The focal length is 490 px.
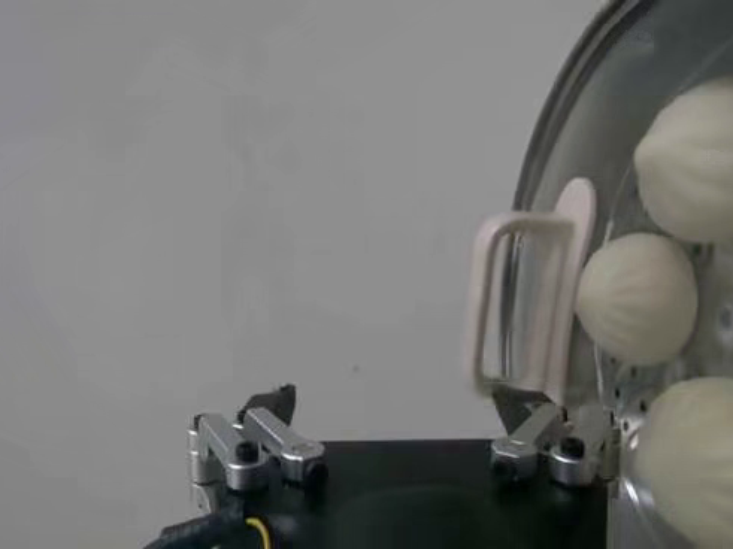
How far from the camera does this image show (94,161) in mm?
527

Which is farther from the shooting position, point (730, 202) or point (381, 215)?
point (381, 215)

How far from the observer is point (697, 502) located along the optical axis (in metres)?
0.205

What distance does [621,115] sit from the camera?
0.974 feet

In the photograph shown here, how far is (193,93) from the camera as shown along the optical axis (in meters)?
0.530

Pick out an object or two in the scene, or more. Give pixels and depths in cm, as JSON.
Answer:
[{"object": "buns", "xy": [718, 157], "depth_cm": 21.2}]

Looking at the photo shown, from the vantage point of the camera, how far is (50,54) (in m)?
0.526

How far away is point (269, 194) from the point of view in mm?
533

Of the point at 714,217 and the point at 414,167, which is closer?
the point at 714,217

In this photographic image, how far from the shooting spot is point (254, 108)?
0.531 metres

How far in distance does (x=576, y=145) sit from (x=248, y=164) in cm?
34.2

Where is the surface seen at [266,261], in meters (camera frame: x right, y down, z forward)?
(-0.108, -0.014, 0.533)

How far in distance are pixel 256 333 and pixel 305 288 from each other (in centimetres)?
7.2

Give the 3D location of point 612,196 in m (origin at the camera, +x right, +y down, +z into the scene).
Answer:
(0.162, -0.051, 0.320)

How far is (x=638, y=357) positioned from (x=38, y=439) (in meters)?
0.583

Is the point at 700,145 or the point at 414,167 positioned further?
the point at 414,167

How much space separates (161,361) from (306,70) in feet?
1.154

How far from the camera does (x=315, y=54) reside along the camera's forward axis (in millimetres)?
534
